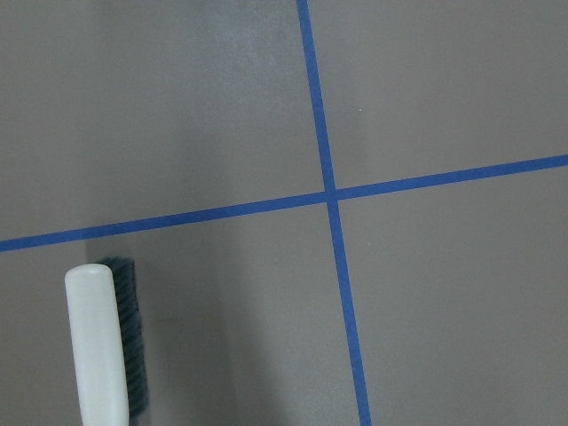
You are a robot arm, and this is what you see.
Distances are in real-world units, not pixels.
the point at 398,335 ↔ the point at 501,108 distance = 227 mm.
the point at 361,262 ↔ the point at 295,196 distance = 85 mm.
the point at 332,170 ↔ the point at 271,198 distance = 61 mm.
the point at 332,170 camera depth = 375 mm.
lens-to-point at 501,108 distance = 375 mm.
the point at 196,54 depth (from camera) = 378 mm.
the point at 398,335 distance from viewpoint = 371 mm.
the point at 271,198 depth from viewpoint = 375 mm.
